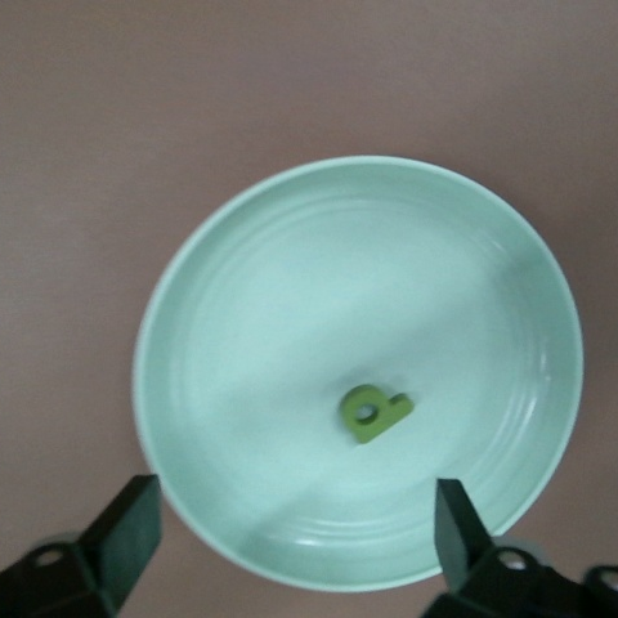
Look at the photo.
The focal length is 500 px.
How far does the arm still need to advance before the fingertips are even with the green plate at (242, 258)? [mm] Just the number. 62
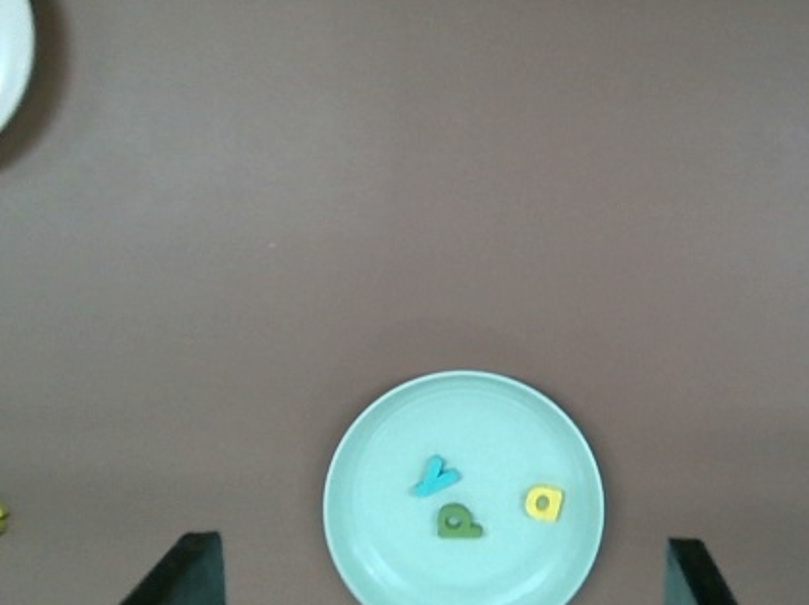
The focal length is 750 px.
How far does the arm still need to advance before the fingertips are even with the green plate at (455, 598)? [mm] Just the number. 359
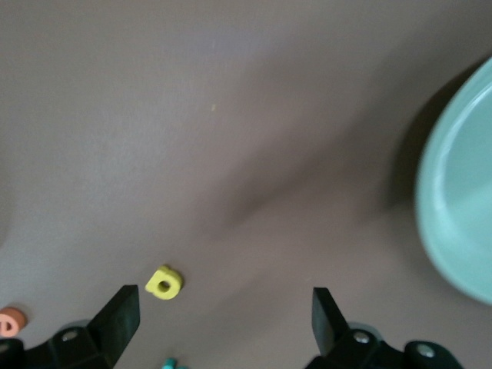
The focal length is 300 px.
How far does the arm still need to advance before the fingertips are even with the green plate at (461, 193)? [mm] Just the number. 44
